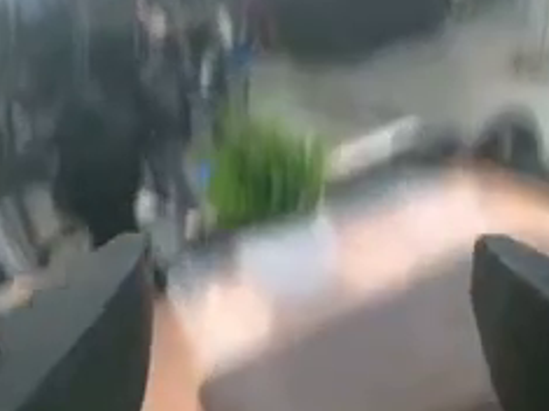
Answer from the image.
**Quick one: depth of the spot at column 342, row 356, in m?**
0.404 metres

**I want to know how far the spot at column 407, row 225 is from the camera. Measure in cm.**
68.6 centimetres

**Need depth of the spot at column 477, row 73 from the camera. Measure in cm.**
365.7 centimetres

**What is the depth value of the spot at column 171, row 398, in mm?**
551 millimetres

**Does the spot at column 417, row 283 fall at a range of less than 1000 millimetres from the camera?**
yep

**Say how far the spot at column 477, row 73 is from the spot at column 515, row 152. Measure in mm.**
3101 millimetres

